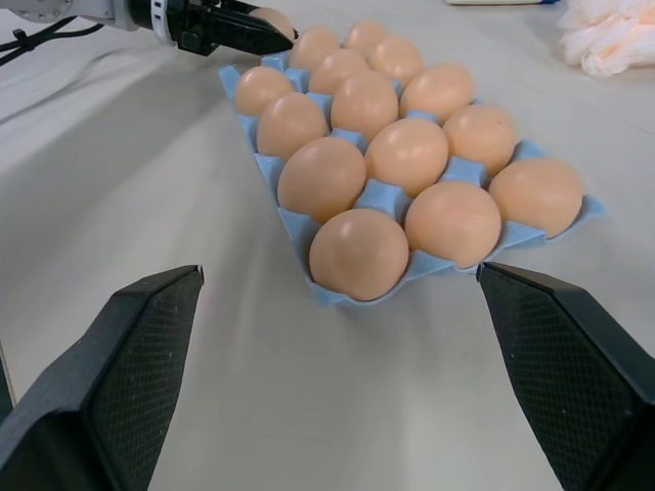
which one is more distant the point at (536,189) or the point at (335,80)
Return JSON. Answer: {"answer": "point at (335,80)"}
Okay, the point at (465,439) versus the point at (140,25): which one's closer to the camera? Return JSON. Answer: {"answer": "point at (465,439)"}
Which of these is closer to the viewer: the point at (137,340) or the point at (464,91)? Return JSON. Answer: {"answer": "point at (137,340)"}
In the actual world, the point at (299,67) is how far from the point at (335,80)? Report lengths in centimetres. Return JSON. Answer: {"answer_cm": 3.9}
